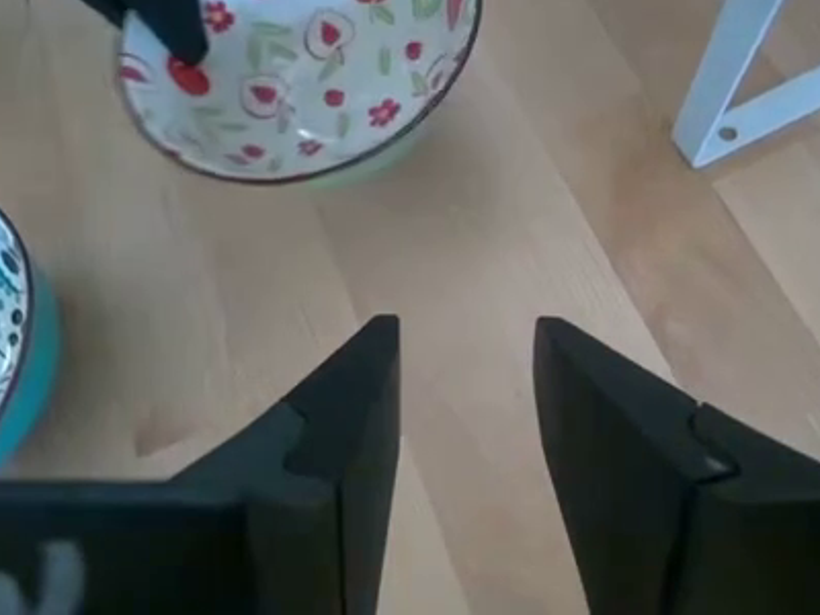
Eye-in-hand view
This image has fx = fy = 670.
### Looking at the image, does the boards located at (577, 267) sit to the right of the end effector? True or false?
True.

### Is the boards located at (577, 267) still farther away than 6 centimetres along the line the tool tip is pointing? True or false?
True.

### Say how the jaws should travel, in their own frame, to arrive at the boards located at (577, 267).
Right 5.1 centimetres / down 3.6 centimetres / forward 13.0 centimetres.

